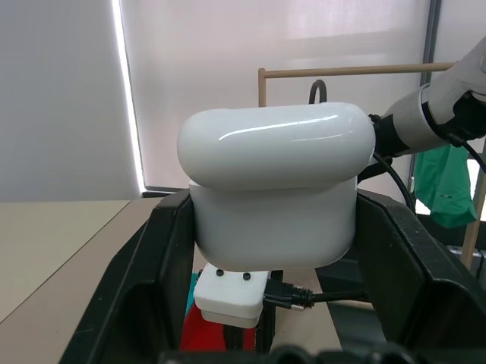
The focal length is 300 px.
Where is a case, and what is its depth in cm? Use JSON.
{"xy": [273, 189], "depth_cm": 8.5}
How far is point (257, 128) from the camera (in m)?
0.075
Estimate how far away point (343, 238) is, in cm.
8.9
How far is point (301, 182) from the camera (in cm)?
7.9
